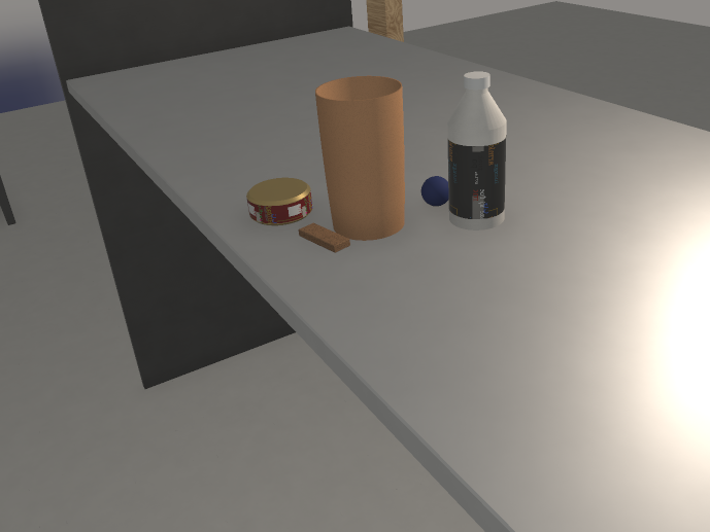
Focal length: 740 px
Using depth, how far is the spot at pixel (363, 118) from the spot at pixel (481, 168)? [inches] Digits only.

6.1

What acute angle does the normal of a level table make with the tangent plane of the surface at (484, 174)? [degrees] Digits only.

0

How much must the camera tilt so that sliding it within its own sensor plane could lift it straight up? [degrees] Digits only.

29

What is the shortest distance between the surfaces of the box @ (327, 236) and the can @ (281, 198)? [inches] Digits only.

1.2

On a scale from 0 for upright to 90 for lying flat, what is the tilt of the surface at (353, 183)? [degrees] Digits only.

2

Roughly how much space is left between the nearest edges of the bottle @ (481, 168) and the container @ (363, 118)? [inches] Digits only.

2.1

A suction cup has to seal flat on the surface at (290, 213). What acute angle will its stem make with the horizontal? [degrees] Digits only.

0

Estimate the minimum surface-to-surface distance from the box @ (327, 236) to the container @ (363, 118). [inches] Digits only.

0.4

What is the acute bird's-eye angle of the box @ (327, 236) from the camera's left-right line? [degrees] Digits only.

48

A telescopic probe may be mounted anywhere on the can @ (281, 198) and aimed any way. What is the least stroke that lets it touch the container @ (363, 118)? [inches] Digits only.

1.5

